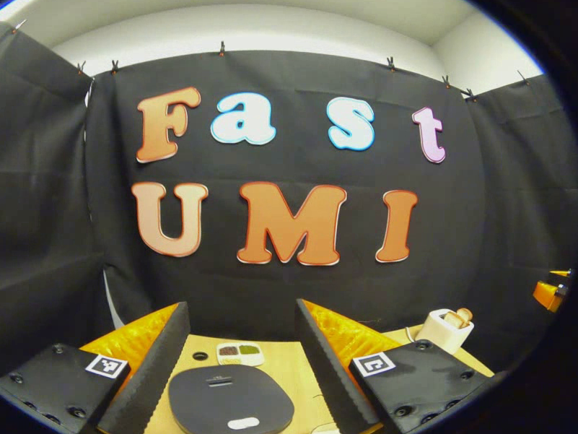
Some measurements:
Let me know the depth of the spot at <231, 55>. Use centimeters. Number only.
73.2
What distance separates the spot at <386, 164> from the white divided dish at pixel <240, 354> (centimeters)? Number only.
95.7
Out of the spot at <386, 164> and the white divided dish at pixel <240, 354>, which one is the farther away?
spot at <386, 164>
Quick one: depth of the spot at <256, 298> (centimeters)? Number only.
82.8
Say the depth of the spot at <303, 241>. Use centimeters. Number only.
81.1
